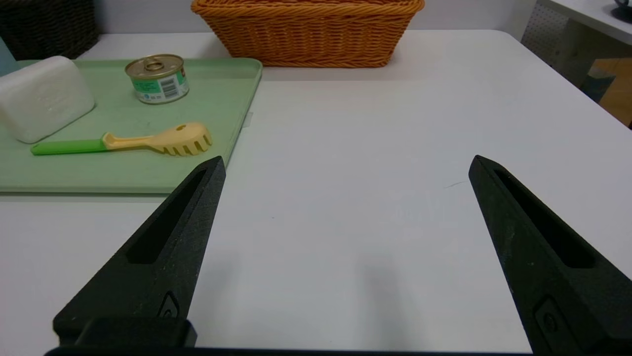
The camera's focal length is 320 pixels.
Query: Would a gripper entering from the left border of the photo reach the white block seen at (47, 98) sooner than one entering from the right border?
Result: yes
Query: If the image were rotated 180 degrees, which side would the green tray seen at (128, 172) be on, right or left?
Result: right
